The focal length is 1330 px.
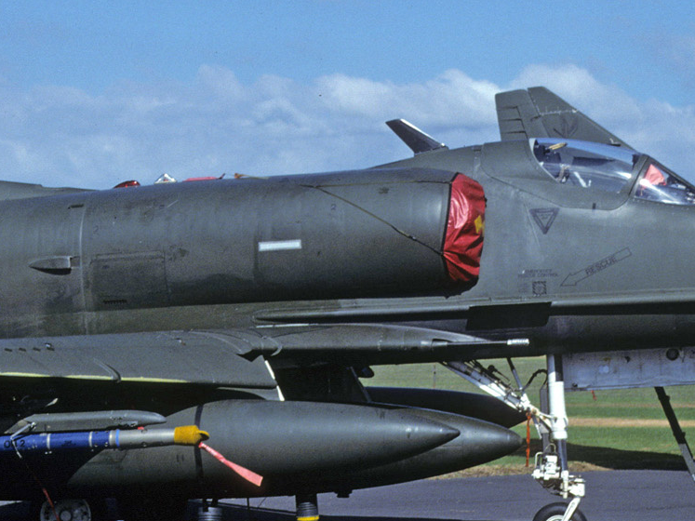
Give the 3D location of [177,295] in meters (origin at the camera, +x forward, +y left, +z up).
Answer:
(13.85, 1.78, -0.37)

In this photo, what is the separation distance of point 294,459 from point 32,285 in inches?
143

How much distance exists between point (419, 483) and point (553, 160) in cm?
963

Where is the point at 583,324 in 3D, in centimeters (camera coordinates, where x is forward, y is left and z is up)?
(1369, -235, -65)

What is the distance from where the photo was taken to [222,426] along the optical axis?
12.7 metres

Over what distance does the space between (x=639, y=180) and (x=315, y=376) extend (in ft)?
12.7

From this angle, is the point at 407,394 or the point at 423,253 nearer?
the point at 423,253

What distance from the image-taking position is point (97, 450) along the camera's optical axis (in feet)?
42.1

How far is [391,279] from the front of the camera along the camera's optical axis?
44.3ft

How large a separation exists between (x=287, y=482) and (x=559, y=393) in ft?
9.71

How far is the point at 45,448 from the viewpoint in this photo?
42.1ft

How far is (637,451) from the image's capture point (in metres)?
27.9

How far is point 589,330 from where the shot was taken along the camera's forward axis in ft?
45.0

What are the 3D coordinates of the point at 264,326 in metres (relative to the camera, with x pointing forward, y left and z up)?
(13.78, 0.86, -0.68)

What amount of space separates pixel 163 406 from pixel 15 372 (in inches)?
71.1

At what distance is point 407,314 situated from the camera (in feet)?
44.6

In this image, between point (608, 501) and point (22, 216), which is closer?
point (22, 216)

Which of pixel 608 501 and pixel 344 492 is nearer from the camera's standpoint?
pixel 344 492

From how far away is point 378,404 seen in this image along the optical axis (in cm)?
1405

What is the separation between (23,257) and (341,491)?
13.8 ft

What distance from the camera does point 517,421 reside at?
1521 centimetres
